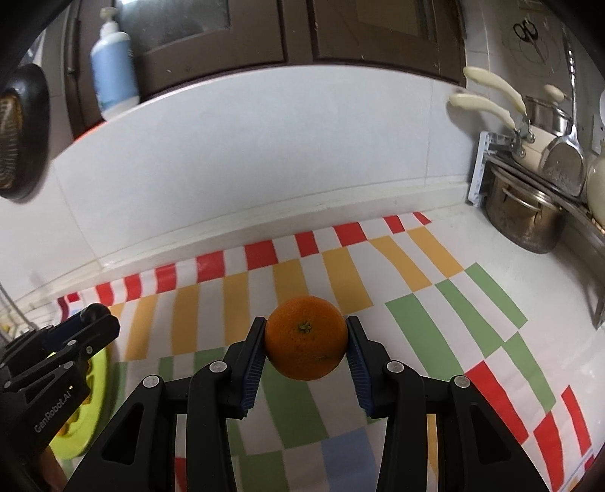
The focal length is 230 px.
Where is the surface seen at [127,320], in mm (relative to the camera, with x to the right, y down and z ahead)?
(-253, 85, 252)

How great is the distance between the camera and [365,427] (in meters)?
0.15

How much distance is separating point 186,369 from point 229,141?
0.27 meters

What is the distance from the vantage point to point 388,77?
239 mm

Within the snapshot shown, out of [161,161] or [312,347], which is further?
[161,161]

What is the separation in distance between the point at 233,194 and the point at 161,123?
0.14 meters

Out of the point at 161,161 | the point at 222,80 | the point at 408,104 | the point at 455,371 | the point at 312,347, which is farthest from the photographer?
the point at 408,104

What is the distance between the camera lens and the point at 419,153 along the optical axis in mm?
333

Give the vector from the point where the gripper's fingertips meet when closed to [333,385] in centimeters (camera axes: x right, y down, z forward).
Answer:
(2.3, 7.4, 5.5)

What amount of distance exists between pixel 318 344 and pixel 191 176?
0.27 m

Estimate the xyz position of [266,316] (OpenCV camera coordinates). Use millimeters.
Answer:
(-44, 62, 251)

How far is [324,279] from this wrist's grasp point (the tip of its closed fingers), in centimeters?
16.0

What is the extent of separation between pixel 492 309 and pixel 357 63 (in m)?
0.41

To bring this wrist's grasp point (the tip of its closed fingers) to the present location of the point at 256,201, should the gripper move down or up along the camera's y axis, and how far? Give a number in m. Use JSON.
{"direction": "up", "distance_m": 0.119}

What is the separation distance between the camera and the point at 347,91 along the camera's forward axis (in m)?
0.24

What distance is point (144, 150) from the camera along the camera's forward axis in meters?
0.21

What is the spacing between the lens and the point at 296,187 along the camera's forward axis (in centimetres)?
31.8

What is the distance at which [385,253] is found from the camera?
0.31m

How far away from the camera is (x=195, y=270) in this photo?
309 millimetres

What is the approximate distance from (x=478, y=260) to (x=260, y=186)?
1.101ft

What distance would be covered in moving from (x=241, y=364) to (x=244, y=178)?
263 mm

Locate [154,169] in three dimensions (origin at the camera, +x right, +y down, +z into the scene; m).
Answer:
(-0.194, -0.116, 0.236)

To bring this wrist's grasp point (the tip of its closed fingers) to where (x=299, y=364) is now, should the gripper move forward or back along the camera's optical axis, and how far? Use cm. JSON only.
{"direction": "back", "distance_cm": 3.8}

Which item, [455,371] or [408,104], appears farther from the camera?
[408,104]

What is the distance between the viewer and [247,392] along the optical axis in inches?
2.71

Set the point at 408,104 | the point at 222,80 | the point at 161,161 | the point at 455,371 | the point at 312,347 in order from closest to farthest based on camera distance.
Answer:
the point at 312,347 < the point at 455,371 < the point at 222,80 < the point at 161,161 < the point at 408,104
